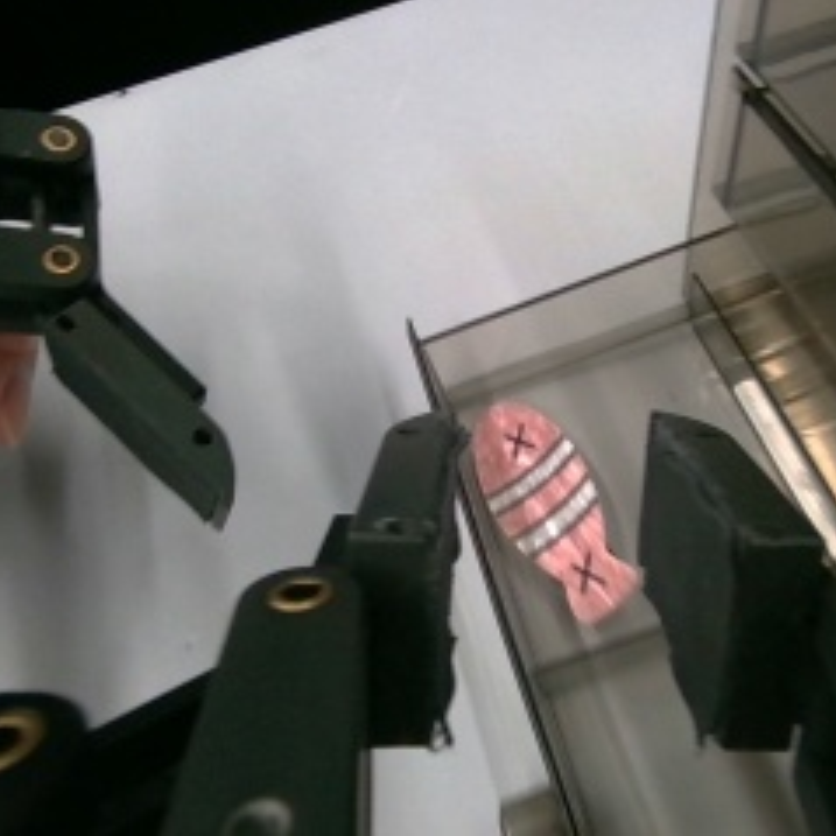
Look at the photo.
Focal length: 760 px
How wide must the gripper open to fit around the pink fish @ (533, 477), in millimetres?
22 millimetres
